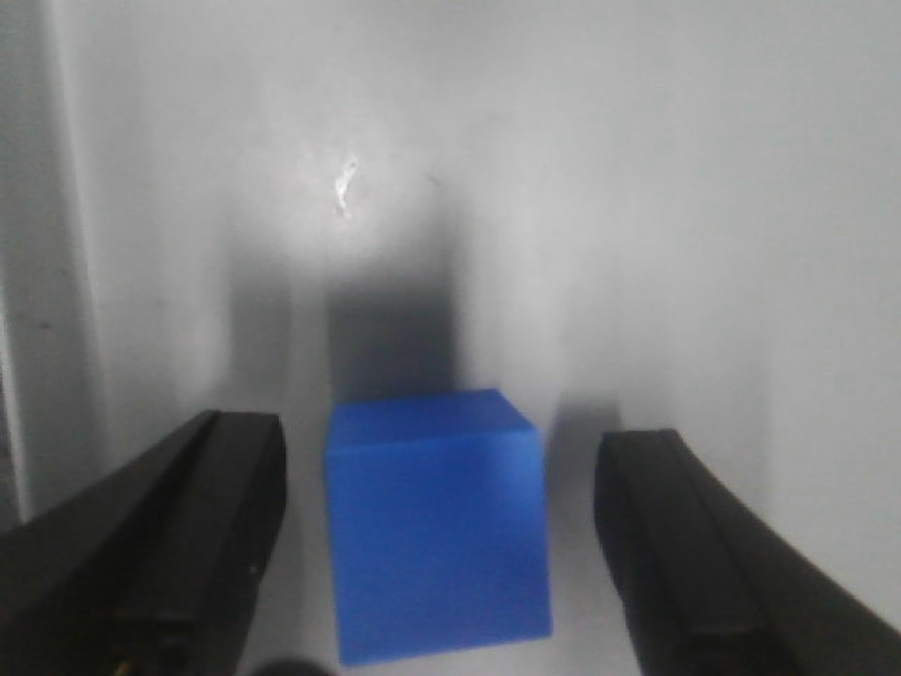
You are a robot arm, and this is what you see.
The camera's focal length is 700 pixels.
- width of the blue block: 3.4 cm
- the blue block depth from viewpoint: 11.1 cm
